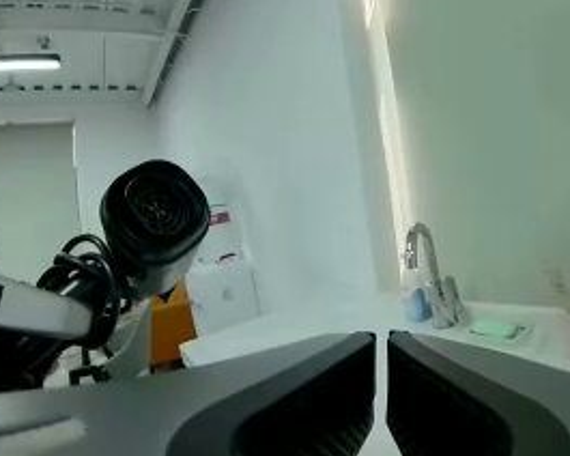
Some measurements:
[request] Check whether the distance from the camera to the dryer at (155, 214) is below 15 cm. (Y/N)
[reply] N
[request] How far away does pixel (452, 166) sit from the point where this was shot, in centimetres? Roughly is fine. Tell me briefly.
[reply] From where the picture was taken, pixel (452, 166) is about 77 cm away.
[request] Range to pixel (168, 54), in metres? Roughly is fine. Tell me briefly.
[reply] The z-distance from the camera to pixel (168, 54) is 2.93 m.
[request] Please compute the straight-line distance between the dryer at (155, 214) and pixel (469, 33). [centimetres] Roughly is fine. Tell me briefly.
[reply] A straight line from the dryer at (155, 214) to pixel (469, 33) would be 83 cm long.
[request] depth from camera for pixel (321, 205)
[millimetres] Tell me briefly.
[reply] Relative to the camera, pixel (321, 205) sits at a depth of 1084 mm.
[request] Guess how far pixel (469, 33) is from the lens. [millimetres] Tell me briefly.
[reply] In this image, the depth of pixel (469, 33) is roughly 636 mm.
